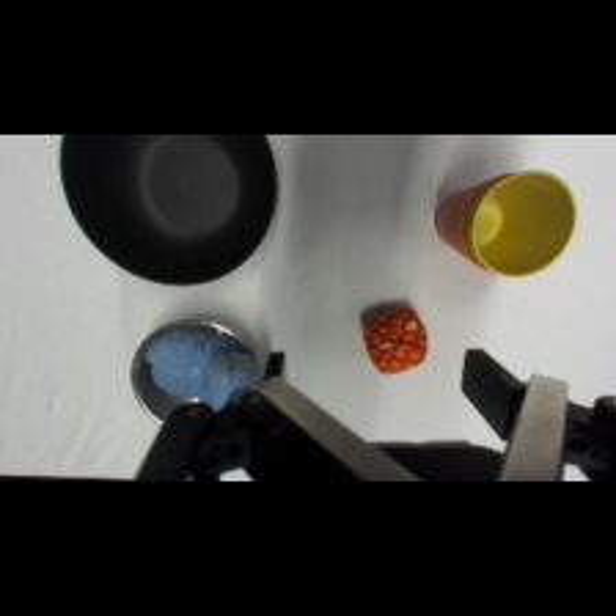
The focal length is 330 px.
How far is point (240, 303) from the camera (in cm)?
36.5
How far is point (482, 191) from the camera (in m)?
0.254
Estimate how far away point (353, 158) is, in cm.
32.9
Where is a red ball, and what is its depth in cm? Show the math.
Pixel: (394, 339)
Edge pixels: (383, 313), (411, 370)
Apparent size = √((411 - 383)² + (370 - 313)²) = 64 px
Actual size ≈ 6.3 cm
Depth = focal length · actual size / apparent size = 330 · 6.3 / 64 = 32.5 cm
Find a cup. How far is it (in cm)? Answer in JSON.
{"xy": [510, 224], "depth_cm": 31.4}
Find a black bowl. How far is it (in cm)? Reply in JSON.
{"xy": [169, 204], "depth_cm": 33.3}
